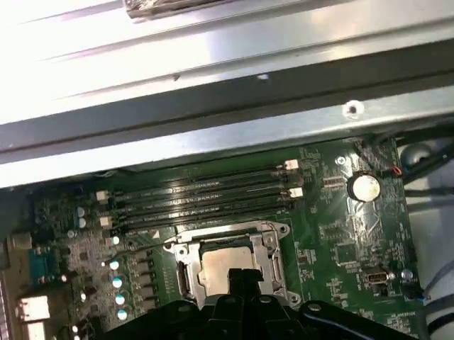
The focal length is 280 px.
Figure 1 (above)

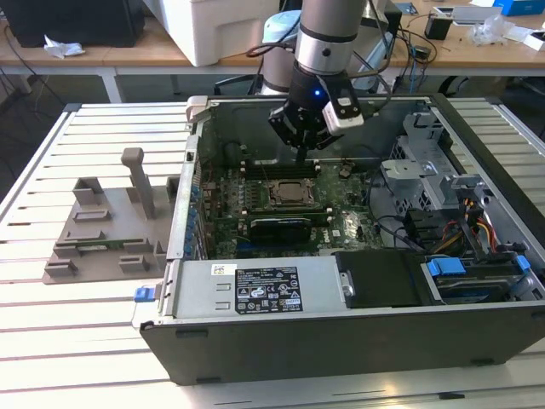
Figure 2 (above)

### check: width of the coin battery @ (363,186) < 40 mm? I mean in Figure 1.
yes

